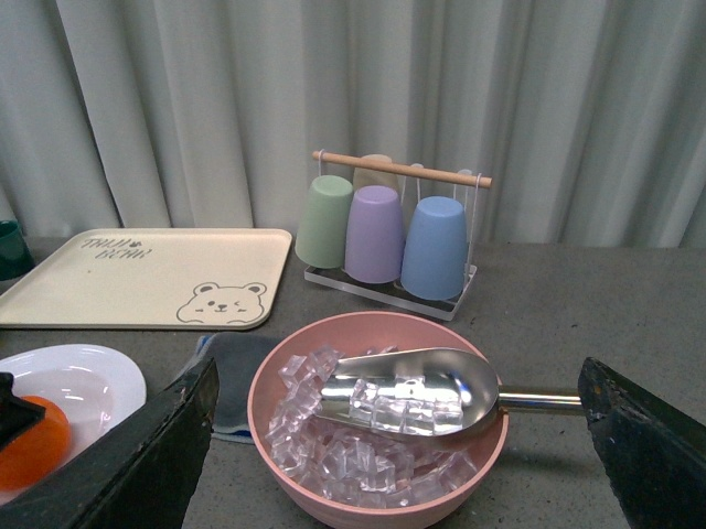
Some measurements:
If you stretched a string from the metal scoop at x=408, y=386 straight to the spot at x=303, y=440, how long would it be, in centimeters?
Somewhere around 9.5 cm.
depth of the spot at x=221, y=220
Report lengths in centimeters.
Roughly 77.2 cm from the viewpoint.
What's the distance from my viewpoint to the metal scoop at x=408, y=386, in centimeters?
Maybe 35.9 cm.
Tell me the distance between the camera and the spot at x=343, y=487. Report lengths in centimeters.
I'd estimate 31.1 cm.
